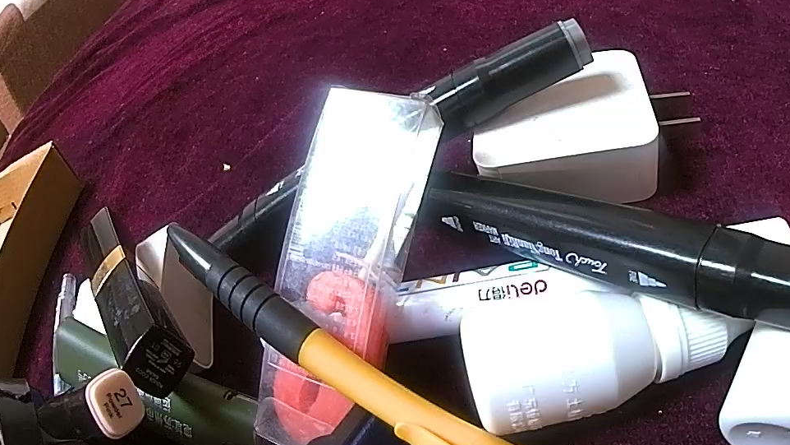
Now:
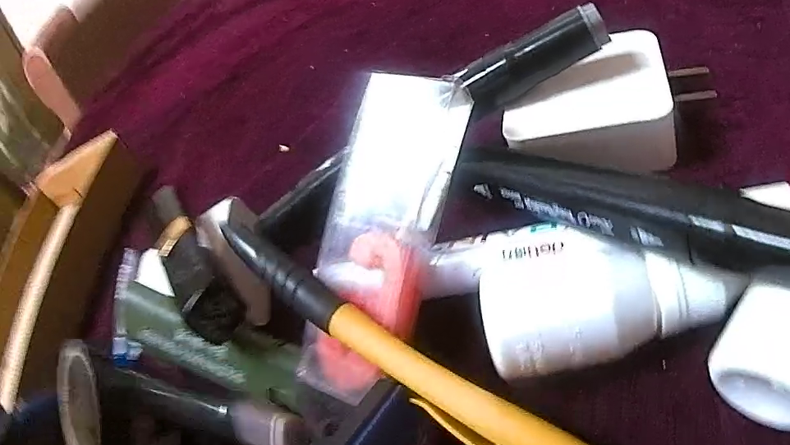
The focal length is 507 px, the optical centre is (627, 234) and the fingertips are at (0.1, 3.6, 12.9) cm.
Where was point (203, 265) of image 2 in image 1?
[142, 305]
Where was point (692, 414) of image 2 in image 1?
out of view
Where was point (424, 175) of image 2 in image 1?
[390, 204]
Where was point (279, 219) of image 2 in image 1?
[226, 246]
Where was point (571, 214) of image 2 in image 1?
[557, 252]
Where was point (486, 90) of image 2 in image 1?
[456, 110]
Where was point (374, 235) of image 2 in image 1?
[334, 274]
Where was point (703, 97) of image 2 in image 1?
[687, 122]
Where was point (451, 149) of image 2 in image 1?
[419, 175]
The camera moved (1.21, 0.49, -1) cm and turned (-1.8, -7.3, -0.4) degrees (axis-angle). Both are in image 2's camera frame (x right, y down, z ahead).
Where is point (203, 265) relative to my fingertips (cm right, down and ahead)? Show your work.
Same point in image 1: (142, 305)
Lens distortion: too large to triangulate
Estimated depth ≈ 10.1 cm
Right of the camera ≈ -11.4 cm
Down from the camera ≈ 0.8 cm
From the fingertips = (right, down, depth) − fingertips = (-11.4, 0.8, 10.1) − (0.1, 3.6, 12.9) = (-11.5, -2.8, -2.8) cm
Would the fingertips close on that exact spot? no
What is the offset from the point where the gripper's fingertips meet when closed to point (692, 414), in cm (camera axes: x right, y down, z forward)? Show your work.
Same point in image 1: out of view, so can't triangulate
Estimated depth ≈ 11.2 cm
Right of the camera ≈ 1.5 cm
Down from the camera ≈ 4.2 cm
From the fingertips = (right, down, depth) − fingertips = (1.5, 4.2, 11.2) − (0.1, 3.6, 12.9) = (1.4, 0.6, -1.7) cm
Would the fingertips close on that exact spot? yes
